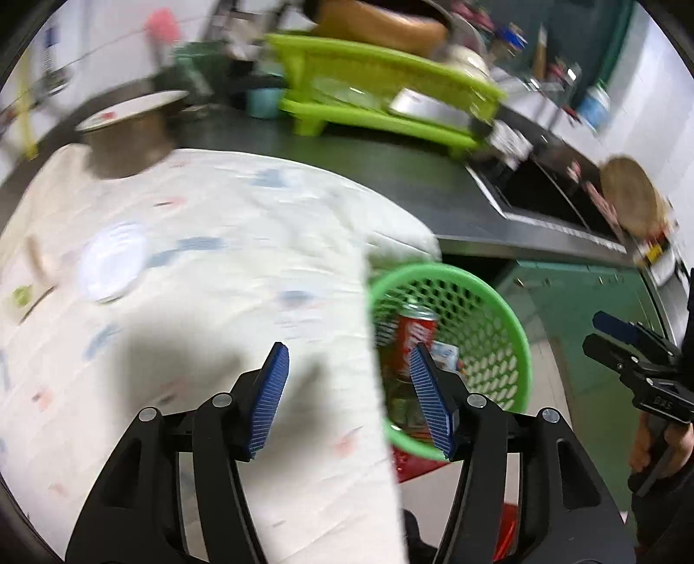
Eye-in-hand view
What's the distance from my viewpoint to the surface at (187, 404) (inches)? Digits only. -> 6.0
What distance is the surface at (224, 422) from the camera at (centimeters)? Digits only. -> 6.4
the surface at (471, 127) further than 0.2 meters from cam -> yep
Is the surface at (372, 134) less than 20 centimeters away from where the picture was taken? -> nope
